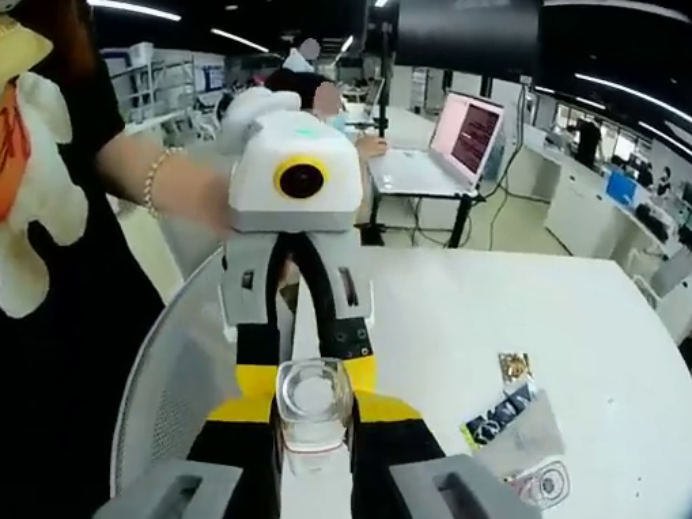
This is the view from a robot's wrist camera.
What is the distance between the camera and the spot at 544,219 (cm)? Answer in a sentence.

The z-distance from the camera to the spot at 544,219 is 280.5 cm.

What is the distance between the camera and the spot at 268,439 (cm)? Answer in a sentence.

The z-distance from the camera to the spot at 268,439 is 7.3 cm.

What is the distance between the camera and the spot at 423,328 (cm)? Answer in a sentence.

The z-distance from the camera to the spot at 423,328 is 48.0 cm.

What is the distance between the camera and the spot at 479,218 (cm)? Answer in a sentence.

The z-distance from the camera to the spot at 479,218 is 262.2 cm.

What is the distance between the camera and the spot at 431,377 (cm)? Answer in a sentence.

The z-distance from the camera to the spot at 431,377 is 39.7 cm.

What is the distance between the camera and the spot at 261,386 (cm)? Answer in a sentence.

The z-distance from the camera to the spot at 261,386 is 12.3 cm.

